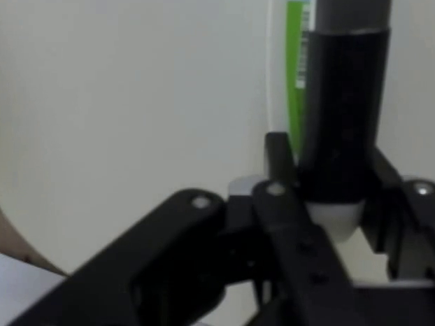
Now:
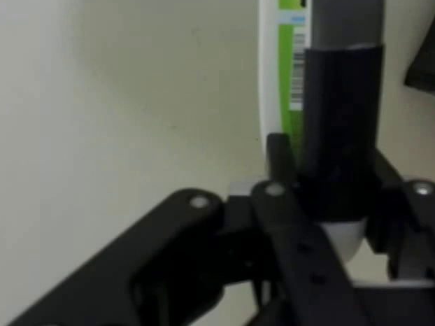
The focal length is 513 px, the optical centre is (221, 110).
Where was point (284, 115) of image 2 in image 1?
moved
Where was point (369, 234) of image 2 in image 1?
on the gripper
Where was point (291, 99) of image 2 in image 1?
moved
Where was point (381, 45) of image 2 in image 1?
moved
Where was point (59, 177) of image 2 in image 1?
out of view
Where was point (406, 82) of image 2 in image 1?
out of view
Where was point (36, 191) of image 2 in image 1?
out of view
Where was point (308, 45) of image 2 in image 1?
moved
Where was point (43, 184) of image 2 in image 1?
out of view
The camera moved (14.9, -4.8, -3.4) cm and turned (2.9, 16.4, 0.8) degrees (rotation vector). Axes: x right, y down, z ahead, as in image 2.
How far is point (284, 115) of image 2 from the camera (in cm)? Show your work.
In image 1: it moved, so can't triangulate
Estimated depth ≈ 16.6 cm
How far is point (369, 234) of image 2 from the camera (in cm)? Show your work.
In image 1: it moves with the camera, so can't triangulate
Estimated depth ≈ 14.2 cm
